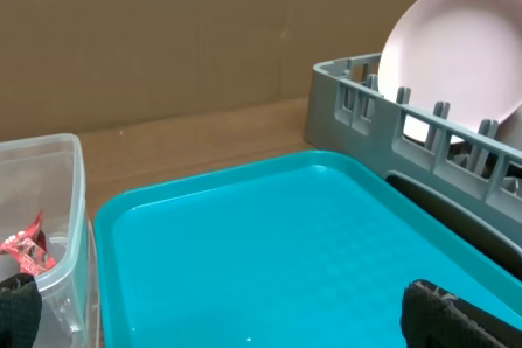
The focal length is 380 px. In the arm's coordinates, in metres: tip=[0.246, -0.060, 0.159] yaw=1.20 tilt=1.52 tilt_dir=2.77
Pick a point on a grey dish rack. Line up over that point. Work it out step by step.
Grey dish rack: at (521, 201)
Where the gripper would land: below the picture
Gap right in the picture ~ 0.226 m
Gap up in the picture ~ 0.169 m
Picture right, in the arm's axes = (cos(yaw), sin(yaw)) = (cos(1.20), sin(1.20)) = (0.362, 0.932)
Picture up, in the arm's axes = (-sin(yaw), cos(yaw)) = (-0.932, 0.362)
Move = gap right * picture right + gap up * picture up = 0.226 * (0.362, 0.932) + 0.169 * (-0.932, 0.362) = (-0.076, 0.272) m
Goal = tip + move = (0.246, -0.060) + (-0.076, 0.272) = (0.170, 0.212) m
Distance to move = sqrt((-0.076)**2 + 0.272**2) = 0.282 m
Lined up before the move (within 0.02 m)? 0.282 >= 0.02, so no
